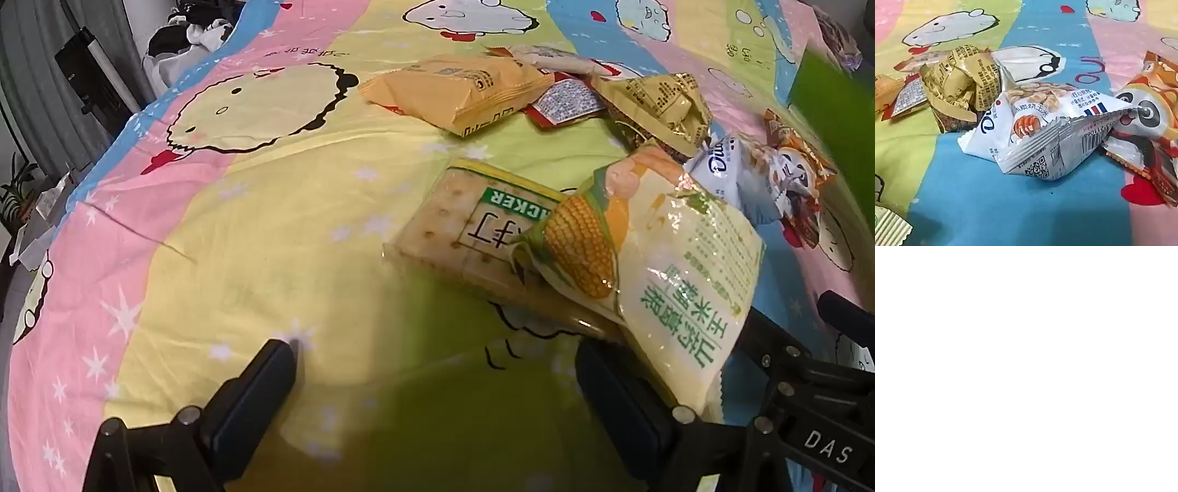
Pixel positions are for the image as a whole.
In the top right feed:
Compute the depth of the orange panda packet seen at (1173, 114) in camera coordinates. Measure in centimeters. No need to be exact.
It's about 12cm away.
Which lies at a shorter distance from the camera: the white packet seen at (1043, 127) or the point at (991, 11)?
It looks like the white packet seen at (1043, 127) is nearer.
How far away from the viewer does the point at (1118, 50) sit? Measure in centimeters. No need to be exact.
Approximately 29cm.
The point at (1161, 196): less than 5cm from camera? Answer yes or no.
no
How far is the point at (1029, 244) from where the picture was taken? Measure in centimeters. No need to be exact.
It's roughly 10cm from the lens.
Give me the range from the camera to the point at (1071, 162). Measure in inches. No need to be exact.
5in, roughly.
